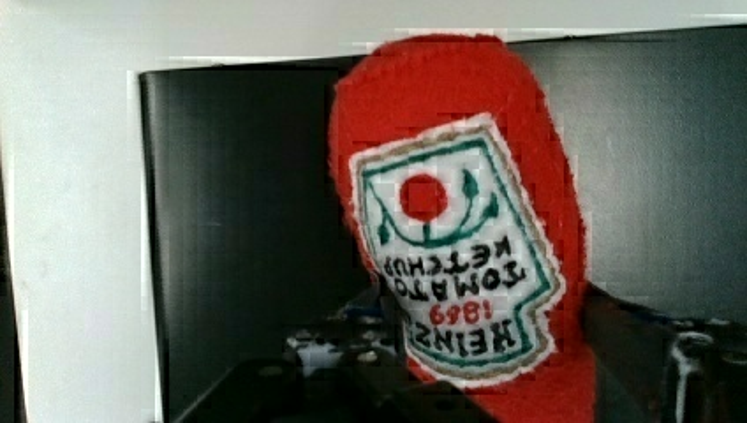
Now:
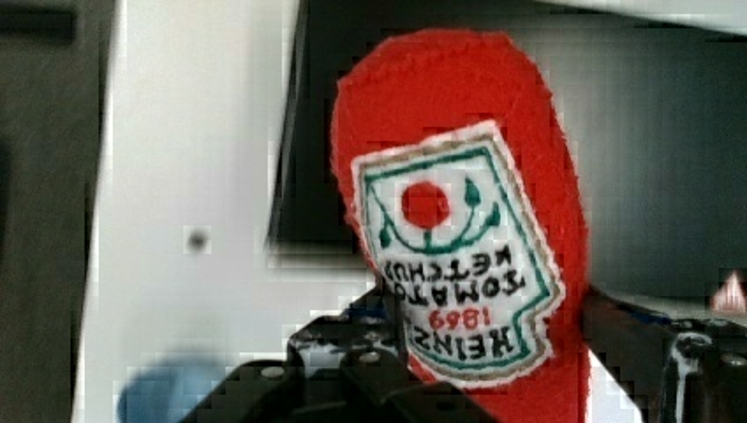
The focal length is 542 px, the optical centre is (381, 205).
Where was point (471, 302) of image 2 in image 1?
moved
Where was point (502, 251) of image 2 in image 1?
moved
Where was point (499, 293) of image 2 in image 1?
moved
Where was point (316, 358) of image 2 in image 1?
moved
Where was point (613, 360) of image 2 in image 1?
on the gripper
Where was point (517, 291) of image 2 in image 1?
moved
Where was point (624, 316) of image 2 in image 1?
on the gripper
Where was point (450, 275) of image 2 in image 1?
moved
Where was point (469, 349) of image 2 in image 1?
moved
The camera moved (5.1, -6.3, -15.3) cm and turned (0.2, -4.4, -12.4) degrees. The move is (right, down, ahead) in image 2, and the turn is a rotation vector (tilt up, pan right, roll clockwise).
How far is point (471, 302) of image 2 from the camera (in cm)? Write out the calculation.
Same point in image 1: it moved, so can't triangulate
Depth ≈ 14.0 cm
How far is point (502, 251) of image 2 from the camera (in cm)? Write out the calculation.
Same point in image 1: it moved, so can't triangulate
Depth ≈ 13.6 cm
